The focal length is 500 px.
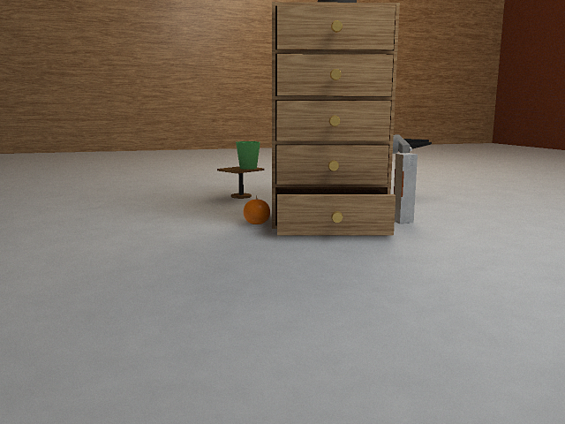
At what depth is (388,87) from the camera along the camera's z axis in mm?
1255

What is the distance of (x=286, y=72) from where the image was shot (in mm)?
1244

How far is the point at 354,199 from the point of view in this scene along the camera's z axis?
47.81 inches

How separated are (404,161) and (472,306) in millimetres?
619

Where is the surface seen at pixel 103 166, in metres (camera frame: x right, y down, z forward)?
(-0.961, -0.245, 2.710)

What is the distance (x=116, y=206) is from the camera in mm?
1632

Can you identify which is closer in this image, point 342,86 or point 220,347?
point 220,347

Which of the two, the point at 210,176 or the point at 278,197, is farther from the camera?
the point at 210,176

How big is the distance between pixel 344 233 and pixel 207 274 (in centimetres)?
40.1

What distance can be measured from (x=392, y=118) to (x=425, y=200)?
0.560 m

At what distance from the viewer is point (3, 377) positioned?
60.0 centimetres

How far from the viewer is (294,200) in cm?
121.2

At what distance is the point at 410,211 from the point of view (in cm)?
139.8

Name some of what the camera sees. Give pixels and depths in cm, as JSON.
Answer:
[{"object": "cup", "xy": [248, 154], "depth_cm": 174.9}, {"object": "box", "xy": [405, 186], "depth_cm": 137.9}]

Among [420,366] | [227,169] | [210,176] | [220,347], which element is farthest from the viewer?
[210,176]

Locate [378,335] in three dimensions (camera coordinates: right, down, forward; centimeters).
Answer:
(13.6, 17.5, 71.5)

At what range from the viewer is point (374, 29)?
1227 mm

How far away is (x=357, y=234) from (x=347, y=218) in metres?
0.048
